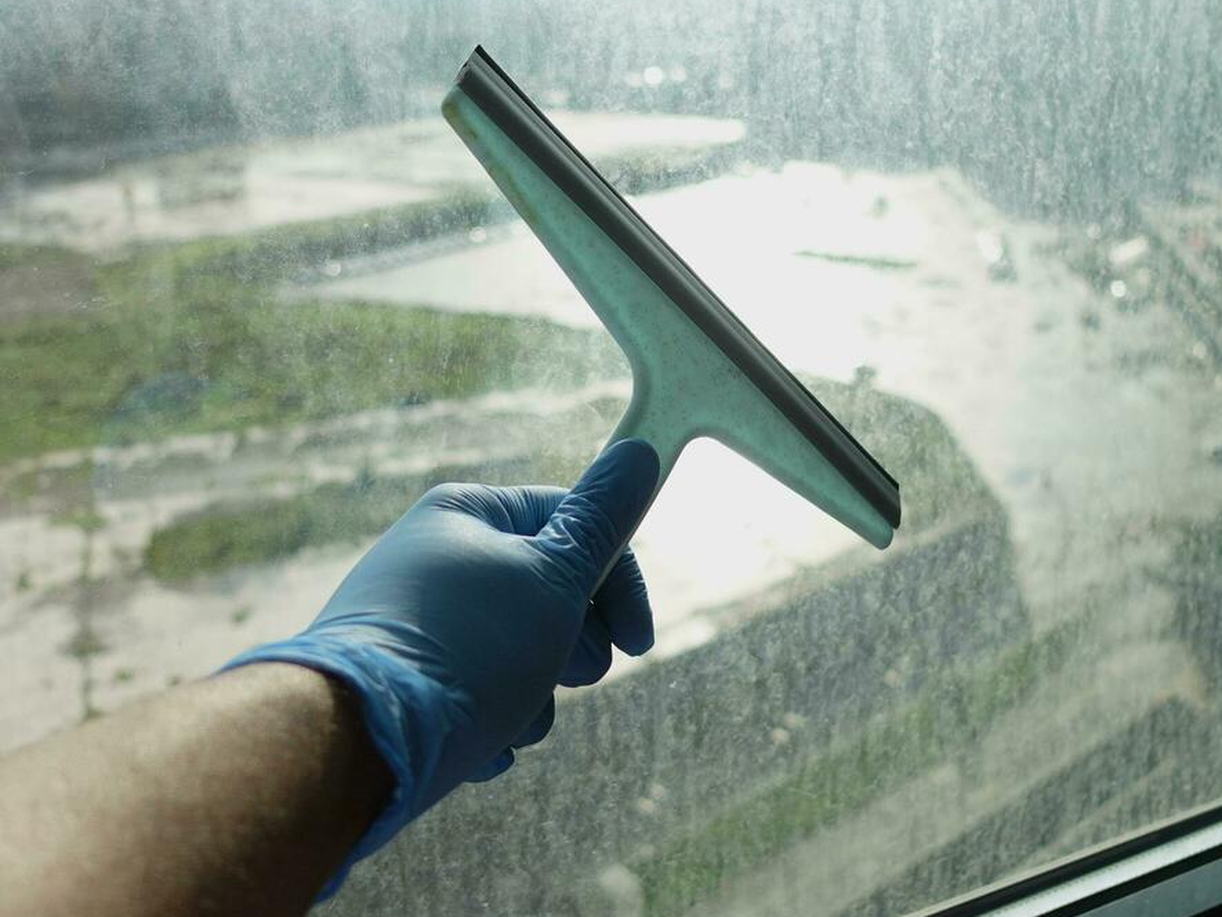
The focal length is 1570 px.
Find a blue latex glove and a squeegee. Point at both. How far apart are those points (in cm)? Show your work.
Blue latex glove: pixel (479, 623), depth ≈ 56.7 cm
Squeegee: pixel (667, 319), depth ≈ 59.7 cm
Offset across the image ≈ 13.0 cm
Depth offset = 59.7 − 56.7 = 3.0 cm
Straight-line distance = √(offset across the image² + depth offset²) = √(13.0² + 3.0²) = 13.3 cm
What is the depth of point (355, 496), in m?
0.64
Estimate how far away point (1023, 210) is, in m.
0.74
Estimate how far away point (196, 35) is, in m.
0.58
